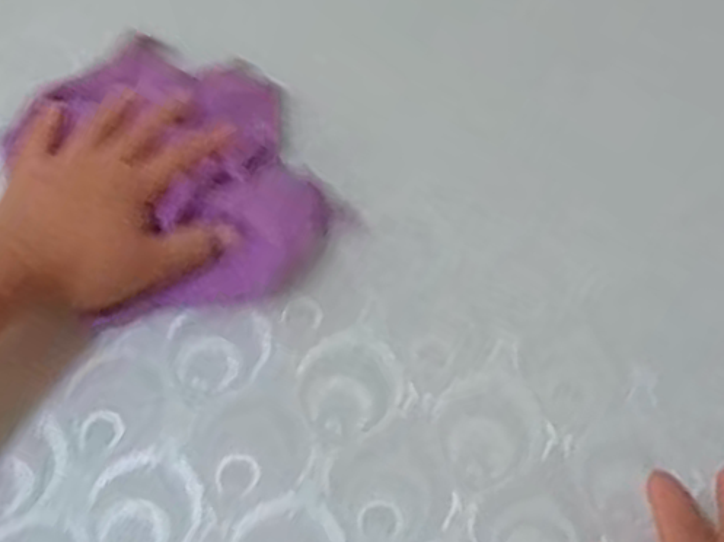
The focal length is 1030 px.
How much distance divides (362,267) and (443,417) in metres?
0.093

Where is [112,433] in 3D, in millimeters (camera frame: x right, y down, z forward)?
(-119, 77, 477)

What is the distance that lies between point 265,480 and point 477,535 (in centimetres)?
9.9

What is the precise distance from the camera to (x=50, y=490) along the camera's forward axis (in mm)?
459

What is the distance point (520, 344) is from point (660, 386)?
2.76 inches

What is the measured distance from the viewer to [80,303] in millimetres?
479

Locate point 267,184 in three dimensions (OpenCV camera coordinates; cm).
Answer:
(-5.1, -4.6, 55.0)

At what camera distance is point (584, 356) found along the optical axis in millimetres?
521

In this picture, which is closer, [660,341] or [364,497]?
[364,497]

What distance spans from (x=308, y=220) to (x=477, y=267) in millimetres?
93

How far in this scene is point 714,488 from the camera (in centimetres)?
48.0

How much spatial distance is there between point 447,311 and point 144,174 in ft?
0.559

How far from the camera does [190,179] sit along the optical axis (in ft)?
1.751

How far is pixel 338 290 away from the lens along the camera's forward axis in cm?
53.0

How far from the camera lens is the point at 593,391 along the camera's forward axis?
1.669 feet

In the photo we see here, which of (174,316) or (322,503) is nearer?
(322,503)

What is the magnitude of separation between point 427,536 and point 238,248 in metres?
0.175

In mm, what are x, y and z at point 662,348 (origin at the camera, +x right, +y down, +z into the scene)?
(150, 40, 531)

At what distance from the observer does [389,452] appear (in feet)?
1.584

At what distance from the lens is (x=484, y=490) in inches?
18.71
